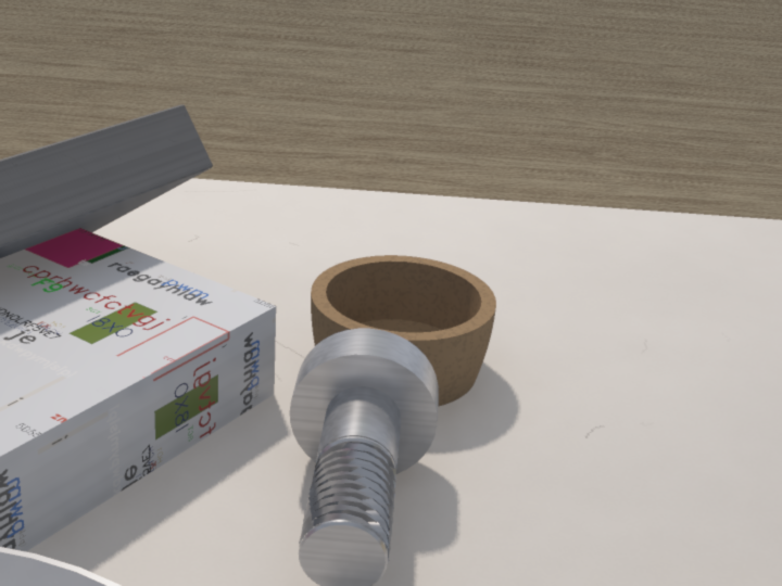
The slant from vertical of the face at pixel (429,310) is 9°.
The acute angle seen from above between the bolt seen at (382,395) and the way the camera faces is 1°.
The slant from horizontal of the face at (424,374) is 51°.
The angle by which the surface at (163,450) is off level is 90°.
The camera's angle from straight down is 63°.
